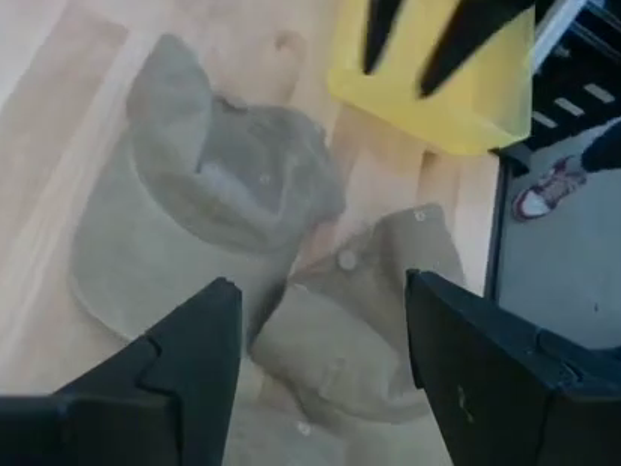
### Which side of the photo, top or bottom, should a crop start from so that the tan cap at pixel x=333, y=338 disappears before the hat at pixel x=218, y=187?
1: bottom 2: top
1

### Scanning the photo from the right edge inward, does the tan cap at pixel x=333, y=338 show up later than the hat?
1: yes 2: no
2

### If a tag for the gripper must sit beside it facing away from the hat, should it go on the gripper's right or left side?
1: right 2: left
1

